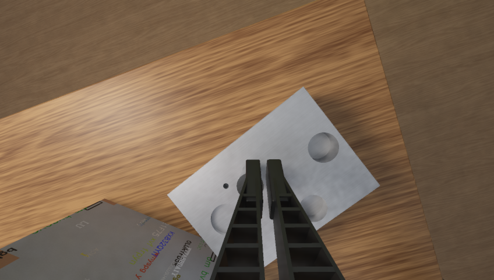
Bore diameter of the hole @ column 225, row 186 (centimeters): 0.5 cm
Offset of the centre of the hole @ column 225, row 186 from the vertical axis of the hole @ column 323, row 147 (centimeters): 9.7 cm
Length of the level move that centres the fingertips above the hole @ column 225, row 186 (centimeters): 4.5 cm
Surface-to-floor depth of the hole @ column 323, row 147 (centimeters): 2.1 cm
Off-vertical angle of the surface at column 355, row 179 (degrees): 90 deg
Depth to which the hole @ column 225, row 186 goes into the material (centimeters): 0.9 cm
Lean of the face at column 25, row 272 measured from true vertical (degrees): 0 deg
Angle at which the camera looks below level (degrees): 84 deg
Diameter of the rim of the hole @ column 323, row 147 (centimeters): 2.8 cm
